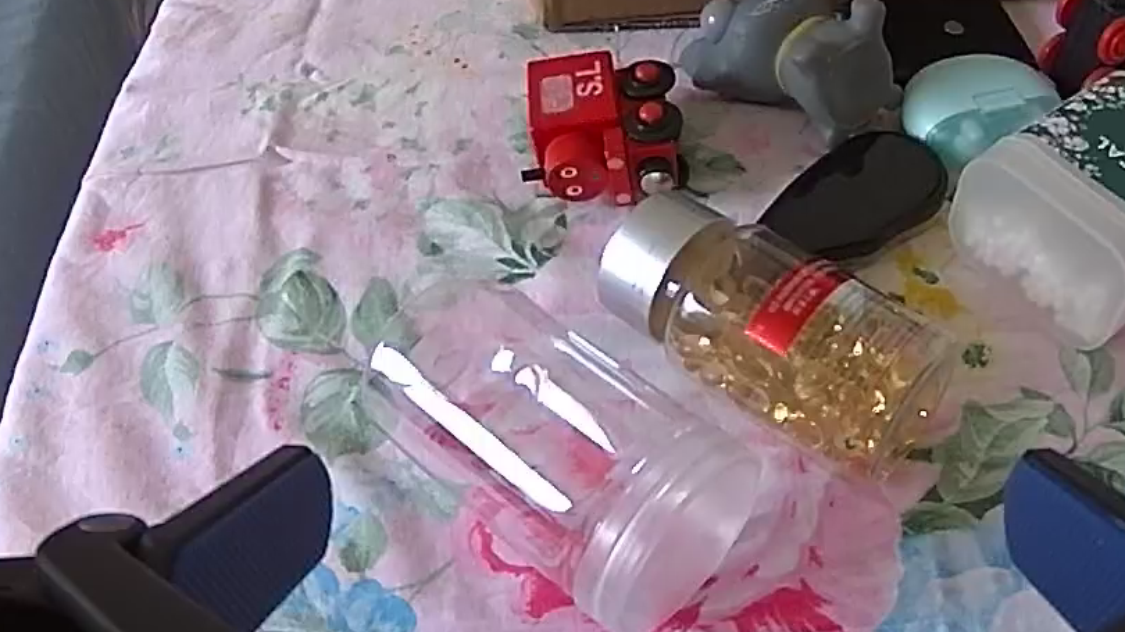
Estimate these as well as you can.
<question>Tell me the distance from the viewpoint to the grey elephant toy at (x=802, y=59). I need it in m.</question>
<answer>0.323 m</answer>
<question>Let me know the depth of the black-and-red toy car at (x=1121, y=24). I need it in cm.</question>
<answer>33.6 cm</answer>
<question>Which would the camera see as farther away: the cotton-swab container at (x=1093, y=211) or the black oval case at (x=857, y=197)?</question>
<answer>the black oval case</answer>
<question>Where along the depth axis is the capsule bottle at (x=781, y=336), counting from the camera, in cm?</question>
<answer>24.9 cm</answer>
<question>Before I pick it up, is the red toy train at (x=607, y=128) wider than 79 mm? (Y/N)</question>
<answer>N</answer>
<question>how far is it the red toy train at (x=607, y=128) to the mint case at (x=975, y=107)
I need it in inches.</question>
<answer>4.9 in</answer>
